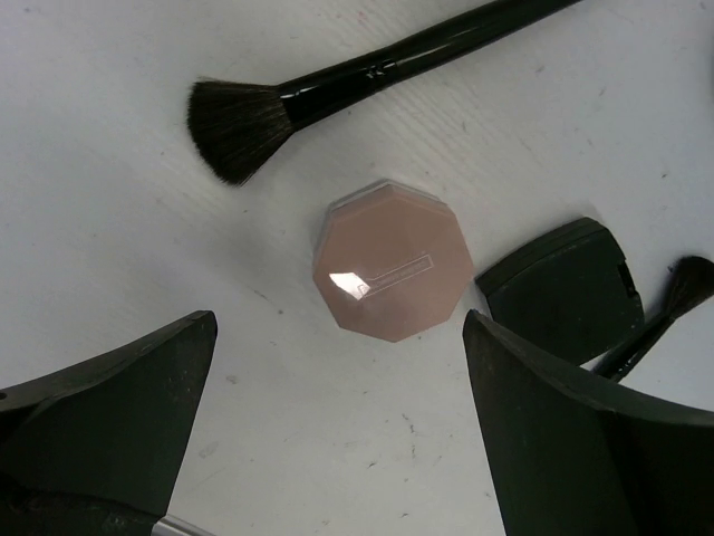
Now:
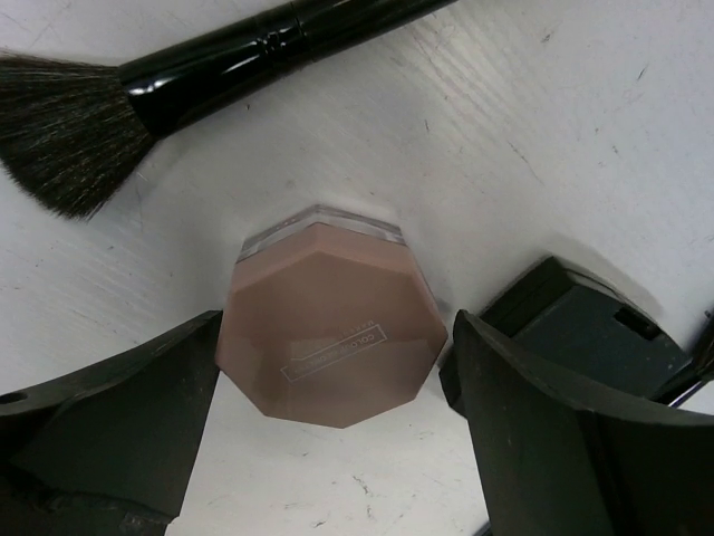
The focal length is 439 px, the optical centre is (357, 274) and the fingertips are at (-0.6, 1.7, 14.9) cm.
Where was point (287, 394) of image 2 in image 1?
[360, 309]
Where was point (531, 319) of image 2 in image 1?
[550, 254]
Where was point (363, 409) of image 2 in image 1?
[412, 324]
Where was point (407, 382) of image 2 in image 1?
[445, 303]
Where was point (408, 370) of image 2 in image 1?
[447, 293]
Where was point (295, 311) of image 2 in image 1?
[373, 242]
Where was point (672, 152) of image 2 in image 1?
[628, 144]
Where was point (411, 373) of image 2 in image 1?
[448, 296]
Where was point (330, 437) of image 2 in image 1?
[386, 376]
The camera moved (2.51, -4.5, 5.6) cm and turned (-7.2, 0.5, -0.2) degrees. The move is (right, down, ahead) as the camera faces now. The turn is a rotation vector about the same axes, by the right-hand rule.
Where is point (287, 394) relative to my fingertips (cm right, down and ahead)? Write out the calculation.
In image 1: (360, 309)
Lens distortion: small
Corrected for the turn = (360, 309) rotated by (7.2, -0.5, 0.2) degrees = (356, 254)
Shift in y = 254 − 394 = -140 px
Pixels from centre = 254 − 274 = -20 px
Depth = (focal length × move down − pixels from centre × move ahead) ÷ shift = (439 × (-4.5) − (-20) × 5.6) ÷ (-140) = (-1975.5 − (-112)) ÷ (-140) = -1863.5 ÷ (-140) = 13.3 cm
Right of the camera = (x − centre x) × depth ÷ focal length = (287 − 357) × 13.3 ÷ 439 = -2.1 cm
Down from the camera = (y − centre y) × depth ÷ focal length = (394 − 274) × 13.3 ÷ 439 = 3.6 cm
Offset = (right, down, depth) − fingertips = (-2.1, 3.6, 13.3) − (-0.6, 1.7, 14.9) = (-1.5, 1.9, -1.6) cm
Would the fingertips close on that exact spot? maybe
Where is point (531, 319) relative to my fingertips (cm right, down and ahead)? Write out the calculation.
In image 1: (550, 254)
Lens distortion: small
Corrected for the turn = (550, 254) rotated by (7.2, -0.5, 0.2) degrees = (548, 199)
Shift in y = 199 − 319 = -120 px
Pixels from centre = 199 − 274 = -75 px
Depth = (focal length × move down − pixels from centre × move ahead) ÷ shift = (439 × (-4.5) − (-75) × 5.6) ÷ (-120) = (-1975.5 − (-420)) ÷ (-120) = -1555.5 ÷ (-120) = 13.0 cm
Right of the camera = (x − centre x) × depth ÷ focal length = (531 − 357) × 13.0 ÷ 439 = 5.2 cm
Down from the camera = (y − centre y) × depth ÷ focal length = (319 − 274) × 13.0 ÷ 439 = 1.3 cm
Offset = (right, down, depth) − fingertips = (5.2, 1.3, 13.0) − (-0.6, 1.7, 14.9) = (5.8, -0.4, -1.9) cm
Would the fingertips close on that exact spot? no
